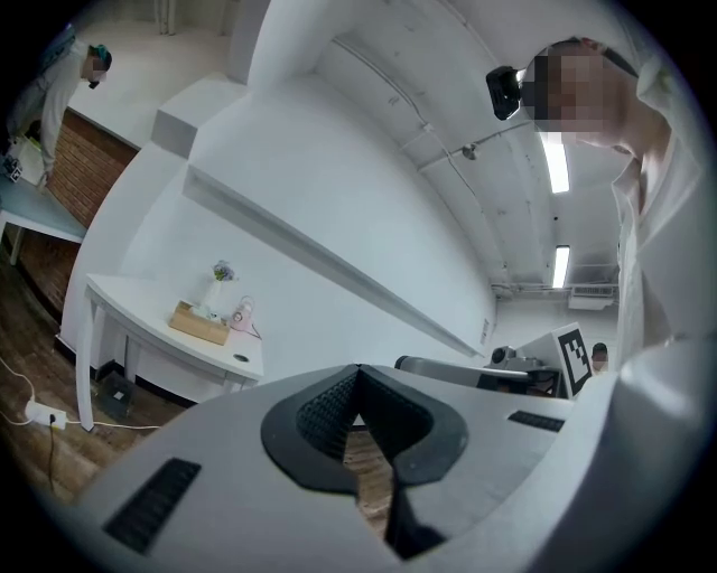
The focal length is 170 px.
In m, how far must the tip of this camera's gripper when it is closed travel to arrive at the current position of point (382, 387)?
0.030

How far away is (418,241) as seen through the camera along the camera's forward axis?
5.810 ft

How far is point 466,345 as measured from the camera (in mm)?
2641

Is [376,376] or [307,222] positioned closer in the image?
[376,376]

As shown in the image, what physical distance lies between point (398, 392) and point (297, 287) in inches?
47.75

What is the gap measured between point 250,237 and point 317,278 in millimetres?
563

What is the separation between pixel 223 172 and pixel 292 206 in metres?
0.503

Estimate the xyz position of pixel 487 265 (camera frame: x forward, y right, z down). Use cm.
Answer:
(300.9, 270.1, -38.7)

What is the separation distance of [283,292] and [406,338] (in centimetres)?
140.0

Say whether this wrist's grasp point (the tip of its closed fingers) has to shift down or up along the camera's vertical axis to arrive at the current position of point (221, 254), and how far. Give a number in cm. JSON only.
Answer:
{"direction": "up", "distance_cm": 24.5}

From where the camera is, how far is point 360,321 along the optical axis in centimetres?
149.5

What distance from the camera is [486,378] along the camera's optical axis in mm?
89

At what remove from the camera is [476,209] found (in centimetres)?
207.2

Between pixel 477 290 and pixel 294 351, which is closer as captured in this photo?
pixel 294 351

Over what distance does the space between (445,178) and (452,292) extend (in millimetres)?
1564

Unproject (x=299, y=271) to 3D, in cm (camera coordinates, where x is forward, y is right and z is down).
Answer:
(120.4, -42.7, -9.5)

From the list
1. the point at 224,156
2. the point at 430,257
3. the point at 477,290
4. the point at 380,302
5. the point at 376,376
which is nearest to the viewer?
the point at 376,376

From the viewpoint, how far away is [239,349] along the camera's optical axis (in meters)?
0.618

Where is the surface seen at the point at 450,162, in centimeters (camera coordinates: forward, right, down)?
(156.2, 107.3, -140.8)

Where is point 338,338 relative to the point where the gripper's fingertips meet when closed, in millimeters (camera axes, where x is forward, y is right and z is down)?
(1259, -166, 400)

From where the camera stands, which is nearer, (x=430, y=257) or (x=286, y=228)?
(x=286, y=228)

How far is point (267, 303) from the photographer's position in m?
1.070

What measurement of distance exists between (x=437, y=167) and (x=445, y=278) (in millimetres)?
1449

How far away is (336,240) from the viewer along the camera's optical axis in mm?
1202

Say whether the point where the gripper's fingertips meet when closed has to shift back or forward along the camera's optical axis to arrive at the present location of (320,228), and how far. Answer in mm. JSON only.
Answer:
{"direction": "forward", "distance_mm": 1024}

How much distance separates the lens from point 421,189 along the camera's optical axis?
187.7 cm

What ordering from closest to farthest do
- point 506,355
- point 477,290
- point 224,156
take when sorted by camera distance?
point 506,355 → point 224,156 → point 477,290
